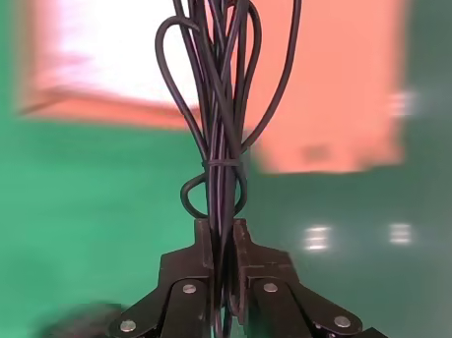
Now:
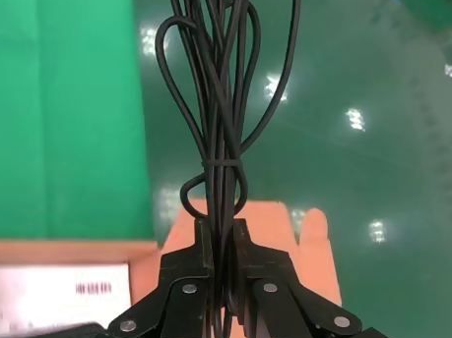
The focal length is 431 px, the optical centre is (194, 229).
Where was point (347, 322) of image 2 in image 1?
on the gripper
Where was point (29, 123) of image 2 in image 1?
out of view
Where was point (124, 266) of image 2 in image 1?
out of view
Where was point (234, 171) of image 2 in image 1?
on the gripper
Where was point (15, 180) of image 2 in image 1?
out of view
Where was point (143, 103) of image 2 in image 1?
out of view
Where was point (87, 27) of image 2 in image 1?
out of view
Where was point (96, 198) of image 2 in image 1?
out of view
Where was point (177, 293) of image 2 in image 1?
on the gripper
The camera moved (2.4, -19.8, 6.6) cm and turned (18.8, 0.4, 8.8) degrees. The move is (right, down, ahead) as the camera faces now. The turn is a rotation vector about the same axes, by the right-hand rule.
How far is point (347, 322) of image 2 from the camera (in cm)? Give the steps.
In image 1: it moves with the camera, so can't triangulate
Depth: about 10.2 cm
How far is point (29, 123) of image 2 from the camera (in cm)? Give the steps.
In image 1: out of view, so can't triangulate
Depth: about 39.9 cm
